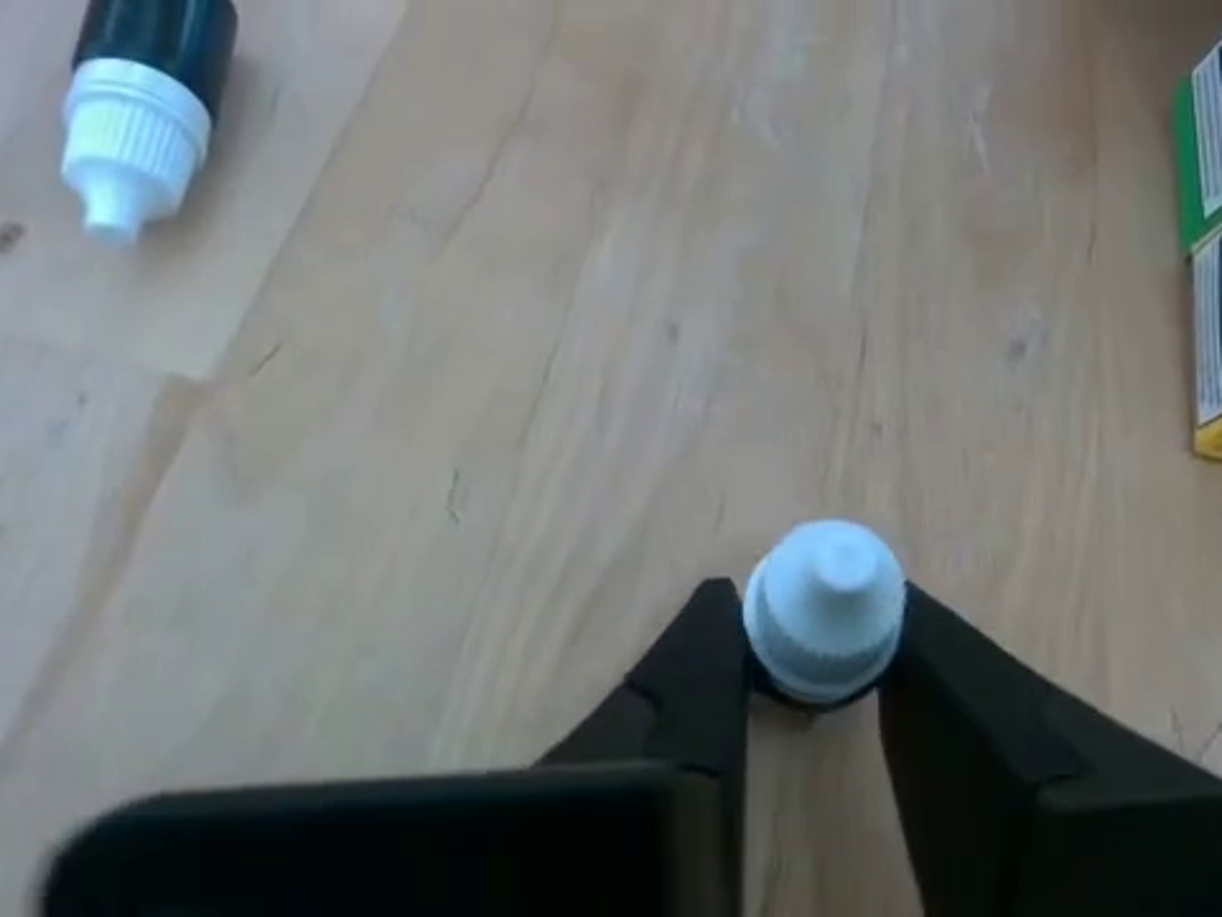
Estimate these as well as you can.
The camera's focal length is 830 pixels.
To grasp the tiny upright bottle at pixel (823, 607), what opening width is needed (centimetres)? 1.8 centimetres.
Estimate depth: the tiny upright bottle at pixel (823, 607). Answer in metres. 0.081 metres.
